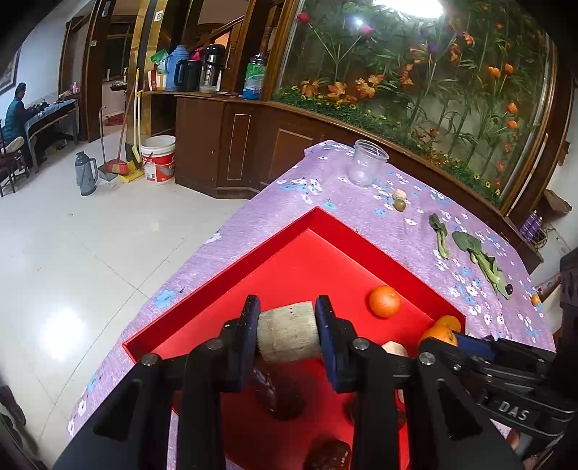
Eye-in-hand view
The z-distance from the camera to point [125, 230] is 45.0 in.
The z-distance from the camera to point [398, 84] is 35.6 in.
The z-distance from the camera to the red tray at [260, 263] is 8.2 in.
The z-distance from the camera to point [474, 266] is 13.5 in.
